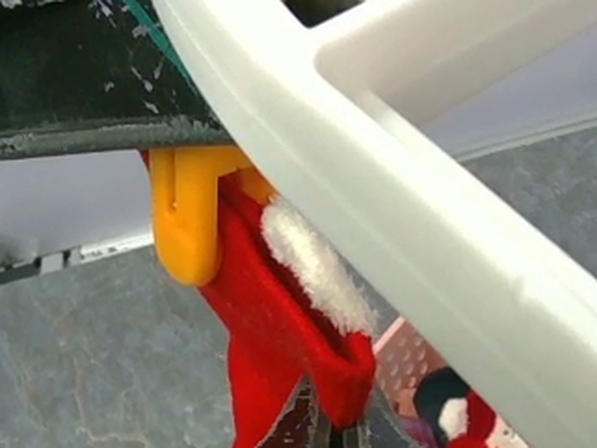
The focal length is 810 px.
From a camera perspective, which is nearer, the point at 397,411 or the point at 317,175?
the point at 317,175

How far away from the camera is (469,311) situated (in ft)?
0.237

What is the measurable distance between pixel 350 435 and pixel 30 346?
650 mm

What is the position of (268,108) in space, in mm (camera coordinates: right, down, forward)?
(-3, -11, 83)

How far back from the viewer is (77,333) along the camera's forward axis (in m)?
0.707

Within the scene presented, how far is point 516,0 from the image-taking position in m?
0.081

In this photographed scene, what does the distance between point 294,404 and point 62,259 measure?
2.365 ft

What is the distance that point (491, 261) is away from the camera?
0.069 metres

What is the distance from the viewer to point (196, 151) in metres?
0.128

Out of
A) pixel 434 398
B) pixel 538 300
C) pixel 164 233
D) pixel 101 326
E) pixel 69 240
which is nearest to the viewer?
pixel 538 300

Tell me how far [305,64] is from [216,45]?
13 mm

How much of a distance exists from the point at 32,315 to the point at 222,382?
0.692ft

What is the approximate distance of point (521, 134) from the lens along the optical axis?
798mm

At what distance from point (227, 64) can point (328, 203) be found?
0.062 feet

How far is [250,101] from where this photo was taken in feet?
0.280

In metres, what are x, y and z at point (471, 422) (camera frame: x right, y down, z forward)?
(0.111, 0.127, 0.499)

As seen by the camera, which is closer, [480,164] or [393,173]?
[393,173]

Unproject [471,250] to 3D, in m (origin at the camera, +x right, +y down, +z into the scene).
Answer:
(0.015, 0.002, 0.070)

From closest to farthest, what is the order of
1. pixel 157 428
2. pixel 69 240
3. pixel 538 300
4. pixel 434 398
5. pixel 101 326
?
pixel 538 300 → pixel 434 398 → pixel 157 428 → pixel 101 326 → pixel 69 240

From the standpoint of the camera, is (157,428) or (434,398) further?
(157,428)

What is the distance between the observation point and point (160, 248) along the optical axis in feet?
0.454

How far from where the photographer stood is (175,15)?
95 mm

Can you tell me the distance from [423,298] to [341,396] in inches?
1.72
